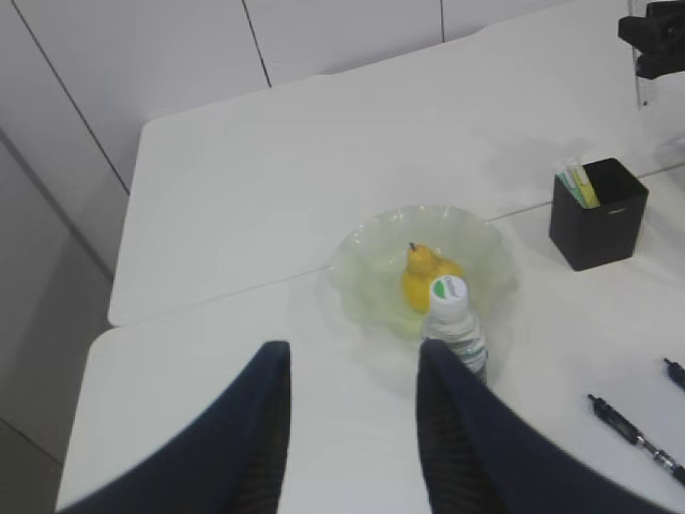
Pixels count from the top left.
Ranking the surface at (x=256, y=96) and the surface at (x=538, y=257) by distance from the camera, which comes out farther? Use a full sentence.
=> For the surface at (x=256, y=96) versus the surface at (x=538, y=257), the deeper object is the surface at (x=256, y=96).
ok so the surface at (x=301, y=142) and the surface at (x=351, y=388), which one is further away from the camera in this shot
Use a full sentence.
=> Depth comparison of the surface at (x=301, y=142) and the surface at (x=351, y=388): the farther is the surface at (x=301, y=142).
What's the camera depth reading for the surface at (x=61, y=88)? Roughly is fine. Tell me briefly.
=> The surface at (x=61, y=88) sits 110 cm from the camera.
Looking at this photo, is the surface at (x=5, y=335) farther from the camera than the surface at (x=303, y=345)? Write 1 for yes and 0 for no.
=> 1
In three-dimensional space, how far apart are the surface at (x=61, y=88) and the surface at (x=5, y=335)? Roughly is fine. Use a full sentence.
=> distance from the surface at (x=61, y=88) to the surface at (x=5, y=335) is roughly 53 cm
